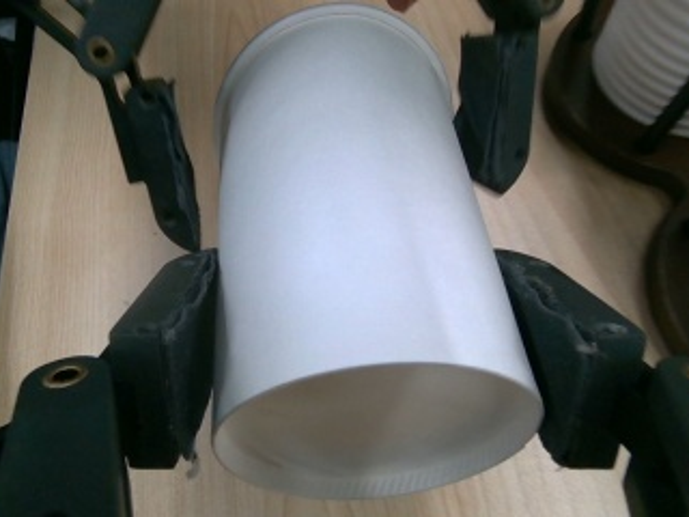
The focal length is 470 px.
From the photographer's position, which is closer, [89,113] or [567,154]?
[567,154]

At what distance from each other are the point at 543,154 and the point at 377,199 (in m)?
0.16

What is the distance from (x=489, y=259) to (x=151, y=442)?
0.06 meters

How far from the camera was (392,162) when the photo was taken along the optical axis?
8.0cm

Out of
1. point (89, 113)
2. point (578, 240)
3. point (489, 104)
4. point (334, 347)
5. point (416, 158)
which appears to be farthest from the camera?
point (89, 113)

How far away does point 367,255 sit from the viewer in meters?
0.07

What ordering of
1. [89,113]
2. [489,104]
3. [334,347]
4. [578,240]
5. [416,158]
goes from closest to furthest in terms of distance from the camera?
[334,347]
[416,158]
[489,104]
[578,240]
[89,113]

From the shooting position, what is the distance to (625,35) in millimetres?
180

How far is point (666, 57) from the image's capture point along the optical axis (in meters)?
0.17

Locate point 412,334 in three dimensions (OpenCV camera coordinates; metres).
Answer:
(0.009, 0.010, 0.062)

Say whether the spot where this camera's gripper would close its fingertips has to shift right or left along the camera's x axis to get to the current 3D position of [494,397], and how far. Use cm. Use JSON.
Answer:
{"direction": "right", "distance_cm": 2.0}

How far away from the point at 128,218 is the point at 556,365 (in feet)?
0.65

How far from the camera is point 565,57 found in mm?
213

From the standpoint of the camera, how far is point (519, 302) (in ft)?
0.26

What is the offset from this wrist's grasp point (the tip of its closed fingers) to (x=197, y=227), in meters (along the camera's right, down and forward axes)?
(-0.039, -0.014, 0.002)

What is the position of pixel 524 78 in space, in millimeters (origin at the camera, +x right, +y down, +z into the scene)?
(45, -45, 120)

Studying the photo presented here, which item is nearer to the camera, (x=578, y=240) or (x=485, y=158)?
(x=485, y=158)

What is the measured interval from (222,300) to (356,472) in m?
0.04

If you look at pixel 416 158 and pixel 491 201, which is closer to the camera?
pixel 416 158

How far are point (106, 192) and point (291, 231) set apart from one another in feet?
0.61

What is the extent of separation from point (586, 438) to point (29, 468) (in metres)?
0.07

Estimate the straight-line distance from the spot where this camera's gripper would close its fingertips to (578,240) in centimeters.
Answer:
11.6

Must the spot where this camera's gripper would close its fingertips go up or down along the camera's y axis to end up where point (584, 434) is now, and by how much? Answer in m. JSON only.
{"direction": "down", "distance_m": 0.019}

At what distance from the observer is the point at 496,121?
4.86 inches

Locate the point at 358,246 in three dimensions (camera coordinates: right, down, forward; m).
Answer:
(0.002, -0.002, 0.069)

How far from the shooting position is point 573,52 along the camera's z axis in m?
0.21

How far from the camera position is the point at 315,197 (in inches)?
2.95
